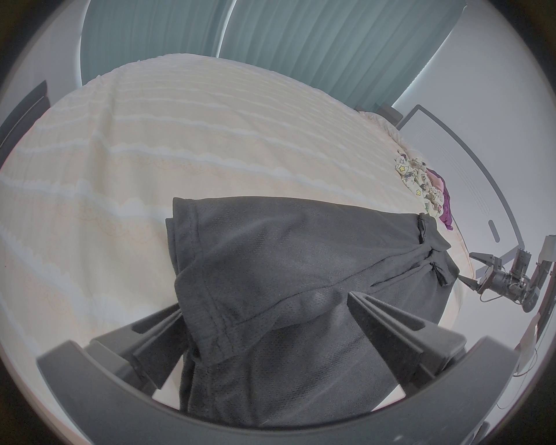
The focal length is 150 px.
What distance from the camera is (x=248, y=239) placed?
0.109 metres

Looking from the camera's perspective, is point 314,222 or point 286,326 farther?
point 314,222

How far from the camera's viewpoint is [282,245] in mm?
118

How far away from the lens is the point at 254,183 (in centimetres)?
15.4

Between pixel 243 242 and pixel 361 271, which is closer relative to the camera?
pixel 243 242

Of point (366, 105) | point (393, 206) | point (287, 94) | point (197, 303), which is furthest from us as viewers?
point (366, 105)

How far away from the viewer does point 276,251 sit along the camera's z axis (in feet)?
0.373

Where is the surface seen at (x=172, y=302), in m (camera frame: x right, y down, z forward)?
(-0.067, 0.051, 0.077)

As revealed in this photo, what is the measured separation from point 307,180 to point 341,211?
6.1cm

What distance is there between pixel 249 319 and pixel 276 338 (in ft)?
0.075

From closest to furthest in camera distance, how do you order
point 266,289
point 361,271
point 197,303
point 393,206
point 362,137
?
point 197,303, point 266,289, point 361,271, point 393,206, point 362,137

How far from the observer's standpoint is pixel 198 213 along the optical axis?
10.2cm

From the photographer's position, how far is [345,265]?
13.1 cm

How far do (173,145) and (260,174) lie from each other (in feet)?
0.359

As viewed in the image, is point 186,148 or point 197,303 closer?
point 197,303

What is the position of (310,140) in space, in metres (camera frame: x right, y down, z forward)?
(0.064, -0.162, 0.269)

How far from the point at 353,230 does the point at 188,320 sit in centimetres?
17.4

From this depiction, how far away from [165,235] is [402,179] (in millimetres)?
646

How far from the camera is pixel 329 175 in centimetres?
22.4

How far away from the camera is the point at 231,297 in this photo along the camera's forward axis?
8.2 cm

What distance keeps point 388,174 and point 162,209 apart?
0.525m

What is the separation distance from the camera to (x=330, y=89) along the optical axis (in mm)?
1113

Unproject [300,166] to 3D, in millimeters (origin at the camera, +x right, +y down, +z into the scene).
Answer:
(32, -80, 205)
